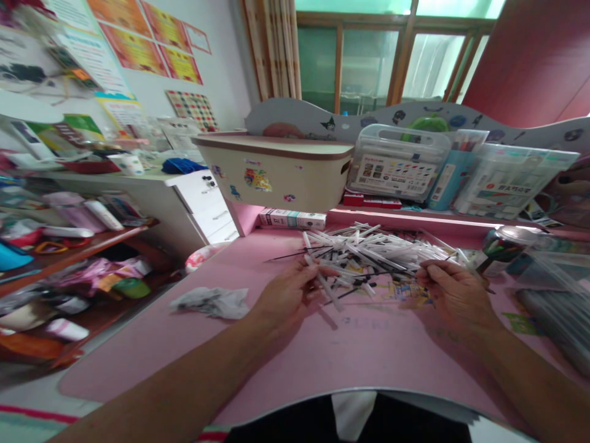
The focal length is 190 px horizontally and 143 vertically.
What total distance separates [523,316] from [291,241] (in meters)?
0.488

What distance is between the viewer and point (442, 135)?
0.883 feet

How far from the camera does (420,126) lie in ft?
0.986

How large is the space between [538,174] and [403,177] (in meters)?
0.204

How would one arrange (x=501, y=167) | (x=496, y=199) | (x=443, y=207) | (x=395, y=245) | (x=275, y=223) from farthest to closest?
1. (x=275, y=223)
2. (x=395, y=245)
3. (x=443, y=207)
4. (x=496, y=199)
5. (x=501, y=167)

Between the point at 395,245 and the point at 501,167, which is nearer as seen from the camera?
the point at 501,167

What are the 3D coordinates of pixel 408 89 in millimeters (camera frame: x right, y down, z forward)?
(1627, -2592, 2416)

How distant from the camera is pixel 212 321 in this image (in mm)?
327

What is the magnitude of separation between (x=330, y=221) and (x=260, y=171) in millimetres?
290

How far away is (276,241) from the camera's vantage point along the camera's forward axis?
50.4 centimetres

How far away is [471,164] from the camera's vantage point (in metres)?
0.265

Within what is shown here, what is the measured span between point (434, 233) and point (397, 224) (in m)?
0.117

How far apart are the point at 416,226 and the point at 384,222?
9.1cm

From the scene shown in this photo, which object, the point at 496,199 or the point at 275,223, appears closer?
the point at 496,199

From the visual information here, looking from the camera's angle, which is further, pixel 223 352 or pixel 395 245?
pixel 395 245

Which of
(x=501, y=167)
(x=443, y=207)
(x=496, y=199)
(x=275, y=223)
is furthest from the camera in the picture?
(x=275, y=223)

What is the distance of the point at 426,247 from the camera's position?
1.222ft

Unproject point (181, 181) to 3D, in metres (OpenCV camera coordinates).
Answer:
(-0.427, -0.210, 0.907)

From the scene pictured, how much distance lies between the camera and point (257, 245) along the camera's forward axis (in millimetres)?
500

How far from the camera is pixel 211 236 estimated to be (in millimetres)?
1170

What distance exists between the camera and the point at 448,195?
0.995ft

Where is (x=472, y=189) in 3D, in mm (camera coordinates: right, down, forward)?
(304, -74, 262)

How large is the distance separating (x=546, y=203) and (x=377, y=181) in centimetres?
33.2
